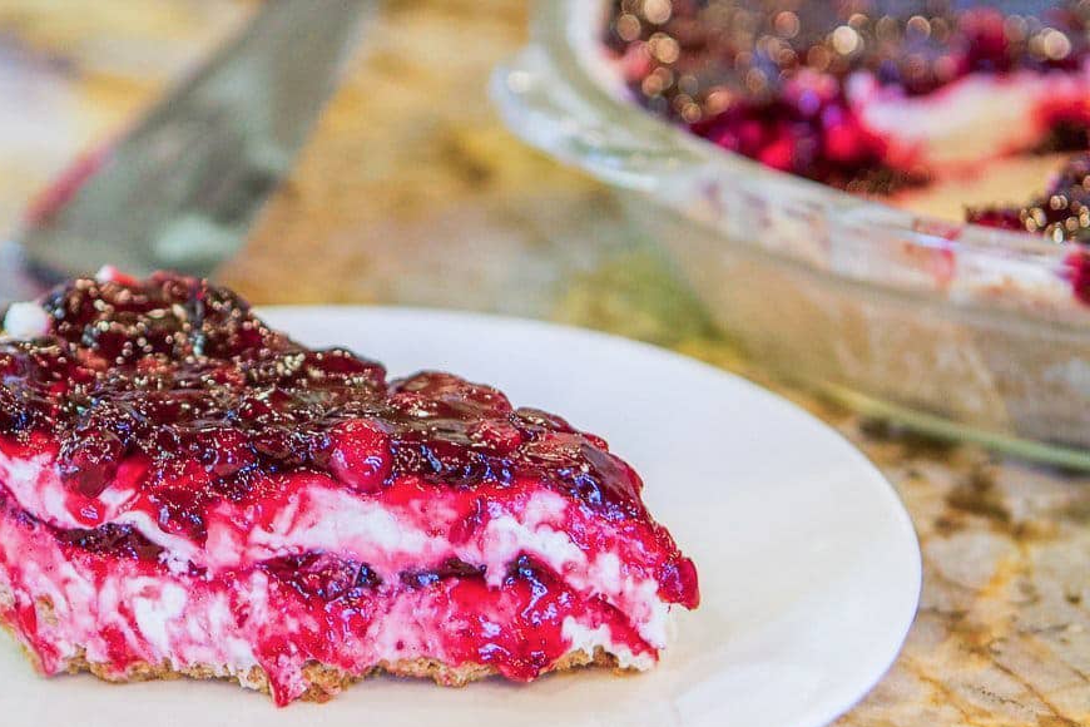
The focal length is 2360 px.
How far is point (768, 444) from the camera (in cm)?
41.8
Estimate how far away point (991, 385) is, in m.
0.437
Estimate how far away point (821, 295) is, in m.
0.449
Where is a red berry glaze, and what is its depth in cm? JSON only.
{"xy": [249, 406], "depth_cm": 37.5}
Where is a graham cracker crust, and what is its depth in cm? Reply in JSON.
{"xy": [336, 676], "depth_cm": 37.0}
